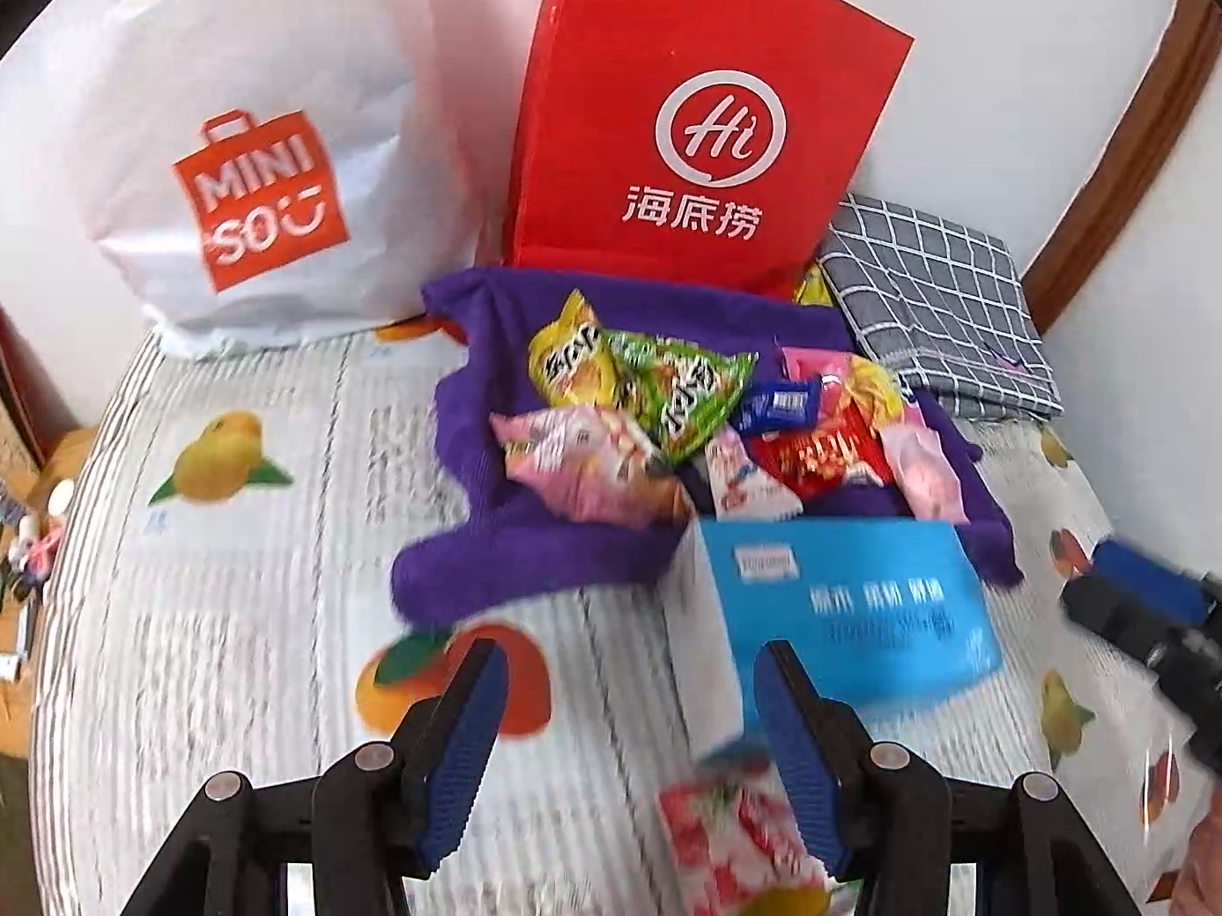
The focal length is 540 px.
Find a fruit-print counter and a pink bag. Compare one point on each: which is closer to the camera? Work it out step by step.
Fruit-print counter: at (225, 606), depth ≈ 19.3 cm
Pink bag: at (588, 464), depth ≈ 23.1 cm
Compare the depths: 19.3 < 23.1
Answer: fruit-print counter
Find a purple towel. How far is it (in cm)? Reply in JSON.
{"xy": [500, 554], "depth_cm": 20.8}
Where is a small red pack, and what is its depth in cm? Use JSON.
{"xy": [822, 461], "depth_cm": 28.7}
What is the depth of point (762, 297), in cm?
37.4
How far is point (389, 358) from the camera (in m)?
0.300
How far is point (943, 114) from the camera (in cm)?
35.4
